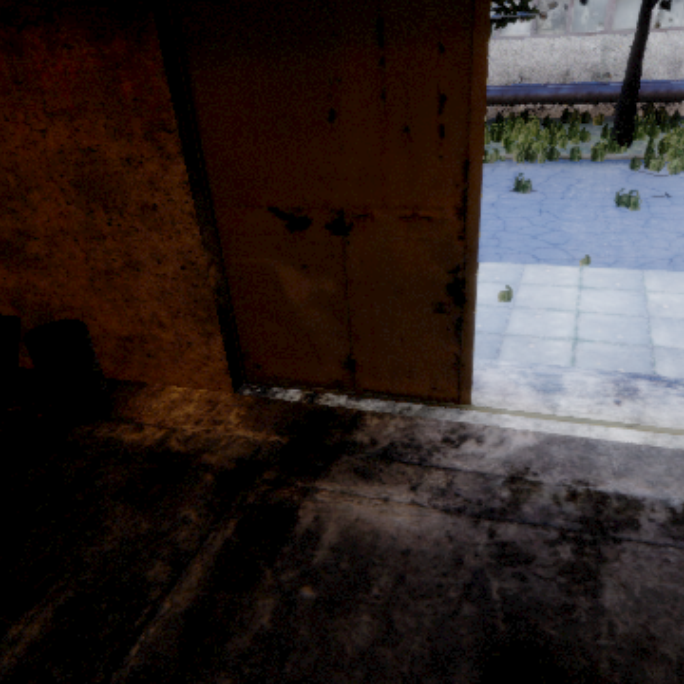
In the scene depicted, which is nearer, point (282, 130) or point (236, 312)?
point (282, 130)

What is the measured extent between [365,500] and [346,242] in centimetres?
256

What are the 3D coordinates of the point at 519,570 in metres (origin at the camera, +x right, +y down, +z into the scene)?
(1.38, 1.78, 4.44)

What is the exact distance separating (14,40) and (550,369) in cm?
670

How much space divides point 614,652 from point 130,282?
594 centimetres

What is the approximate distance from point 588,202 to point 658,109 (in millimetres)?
12675

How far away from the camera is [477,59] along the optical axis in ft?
17.0

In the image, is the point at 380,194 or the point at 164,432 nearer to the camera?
the point at 380,194

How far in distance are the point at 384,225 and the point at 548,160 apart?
14.6 m

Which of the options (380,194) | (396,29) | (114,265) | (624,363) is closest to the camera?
(396,29)

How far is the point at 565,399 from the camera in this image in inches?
267

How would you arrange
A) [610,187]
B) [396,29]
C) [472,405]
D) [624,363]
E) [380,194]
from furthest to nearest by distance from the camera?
[610,187] > [624,363] > [472,405] > [380,194] > [396,29]

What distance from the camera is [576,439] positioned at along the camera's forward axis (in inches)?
232

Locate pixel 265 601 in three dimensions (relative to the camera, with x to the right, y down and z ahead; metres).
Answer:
(-0.59, 1.98, 4.39)

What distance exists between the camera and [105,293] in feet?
23.7

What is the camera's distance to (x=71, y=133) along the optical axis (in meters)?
6.43

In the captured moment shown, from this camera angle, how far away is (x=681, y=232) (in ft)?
40.6

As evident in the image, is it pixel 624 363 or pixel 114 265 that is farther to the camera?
pixel 624 363

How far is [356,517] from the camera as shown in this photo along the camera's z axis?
202 inches

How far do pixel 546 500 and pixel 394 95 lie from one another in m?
3.70

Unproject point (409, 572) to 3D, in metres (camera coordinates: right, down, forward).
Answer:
(0.53, 1.82, 4.52)

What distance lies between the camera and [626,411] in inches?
253

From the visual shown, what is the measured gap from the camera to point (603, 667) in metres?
3.65
